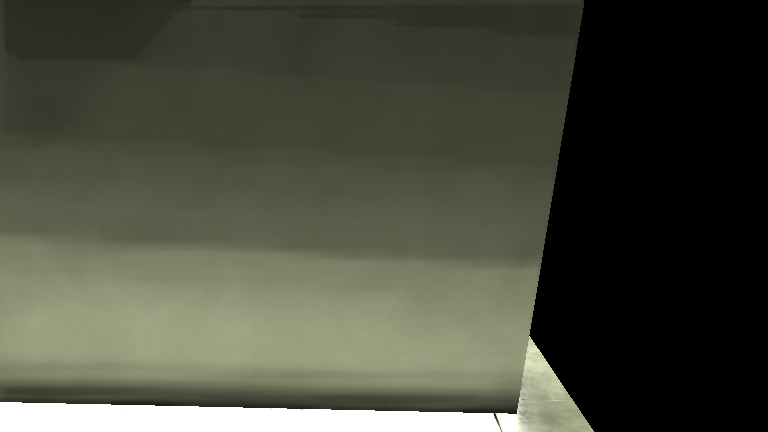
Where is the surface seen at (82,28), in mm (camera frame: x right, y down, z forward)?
(-1001, -623, 1632)

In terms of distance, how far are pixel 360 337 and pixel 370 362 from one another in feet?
0.405

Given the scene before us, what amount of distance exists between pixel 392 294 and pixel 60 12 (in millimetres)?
1511

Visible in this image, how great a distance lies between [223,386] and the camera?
6.648 feet

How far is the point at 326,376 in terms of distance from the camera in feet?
6.695

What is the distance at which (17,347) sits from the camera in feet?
6.327

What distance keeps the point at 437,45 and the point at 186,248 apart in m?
1.185

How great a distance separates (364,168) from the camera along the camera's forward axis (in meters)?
1.813

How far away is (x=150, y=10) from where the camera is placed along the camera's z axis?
1.629 m

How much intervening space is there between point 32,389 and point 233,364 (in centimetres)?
81.0

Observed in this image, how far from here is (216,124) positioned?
174.0 cm

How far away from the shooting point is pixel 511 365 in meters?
2.076

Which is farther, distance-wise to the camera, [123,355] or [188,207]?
[123,355]

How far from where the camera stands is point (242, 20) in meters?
1.653

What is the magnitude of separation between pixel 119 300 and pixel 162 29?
3.357ft

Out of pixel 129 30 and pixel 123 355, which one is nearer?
pixel 129 30

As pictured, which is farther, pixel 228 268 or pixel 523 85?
pixel 228 268

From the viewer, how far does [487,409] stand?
212.9 cm

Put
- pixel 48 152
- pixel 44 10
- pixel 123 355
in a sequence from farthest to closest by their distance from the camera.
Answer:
pixel 123 355
pixel 48 152
pixel 44 10

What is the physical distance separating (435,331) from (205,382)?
3.171 ft

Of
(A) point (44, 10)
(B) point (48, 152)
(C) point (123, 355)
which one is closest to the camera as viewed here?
(A) point (44, 10)

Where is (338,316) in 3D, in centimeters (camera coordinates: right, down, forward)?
(-18.2, 40.3, 196.9)

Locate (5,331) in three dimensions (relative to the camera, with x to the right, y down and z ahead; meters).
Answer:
(-1.469, 0.448, 1.908)
